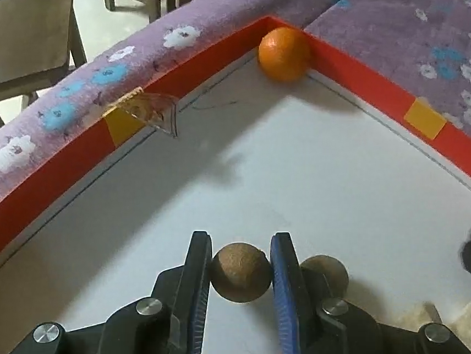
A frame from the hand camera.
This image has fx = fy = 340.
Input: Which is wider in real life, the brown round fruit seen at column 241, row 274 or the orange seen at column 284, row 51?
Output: orange
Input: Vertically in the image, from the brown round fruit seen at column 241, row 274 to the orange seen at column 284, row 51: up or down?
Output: up
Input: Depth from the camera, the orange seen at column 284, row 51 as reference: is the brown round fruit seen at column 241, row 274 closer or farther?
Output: closer
